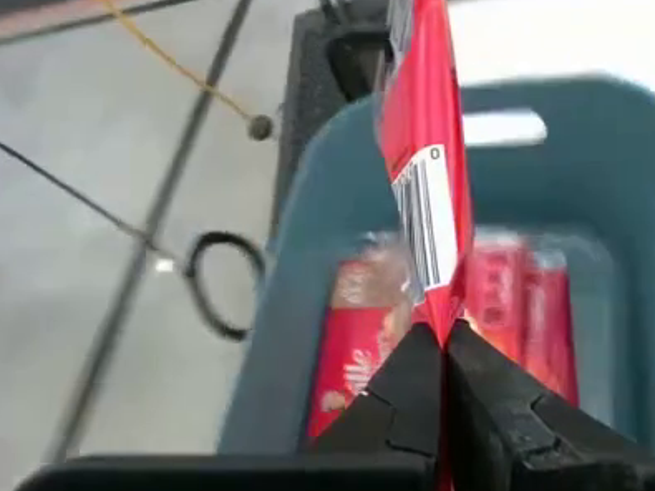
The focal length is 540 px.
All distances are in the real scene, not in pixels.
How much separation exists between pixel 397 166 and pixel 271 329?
0.503 ft

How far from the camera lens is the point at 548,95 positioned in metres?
0.27

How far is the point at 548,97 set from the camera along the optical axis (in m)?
0.27

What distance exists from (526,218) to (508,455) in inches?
11.85

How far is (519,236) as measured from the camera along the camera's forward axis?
339mm

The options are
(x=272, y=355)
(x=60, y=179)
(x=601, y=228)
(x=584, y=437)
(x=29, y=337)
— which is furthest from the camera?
(x=60, y=179)

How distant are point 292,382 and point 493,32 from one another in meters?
0.36

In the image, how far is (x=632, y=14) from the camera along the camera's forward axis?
41.1 centimetres

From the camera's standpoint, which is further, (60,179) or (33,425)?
(60,179)

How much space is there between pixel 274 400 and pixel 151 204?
174.2cm

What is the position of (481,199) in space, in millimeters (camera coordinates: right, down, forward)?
(100, -29, 339)

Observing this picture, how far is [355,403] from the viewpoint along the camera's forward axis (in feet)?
0.23

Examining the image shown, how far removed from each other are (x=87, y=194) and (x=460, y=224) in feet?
7.08

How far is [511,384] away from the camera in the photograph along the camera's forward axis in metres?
0.07

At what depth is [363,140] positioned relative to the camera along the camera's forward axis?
30.8 centimetres

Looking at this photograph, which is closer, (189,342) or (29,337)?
(189,342)

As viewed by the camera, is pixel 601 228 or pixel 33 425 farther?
pixel 33 425

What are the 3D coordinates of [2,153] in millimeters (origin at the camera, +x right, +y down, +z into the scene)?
(-1382, -392, 2470)

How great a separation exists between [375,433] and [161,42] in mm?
2679

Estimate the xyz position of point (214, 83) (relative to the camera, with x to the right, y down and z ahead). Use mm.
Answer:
(-425, -619, 2140)

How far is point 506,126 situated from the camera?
298 millimetres

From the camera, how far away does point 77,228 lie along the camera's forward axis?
1.98 m

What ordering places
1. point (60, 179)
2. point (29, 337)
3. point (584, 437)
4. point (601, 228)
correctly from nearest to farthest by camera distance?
point (584, 437)
point (601, 228)
point (29, 337)
point (60, 179)
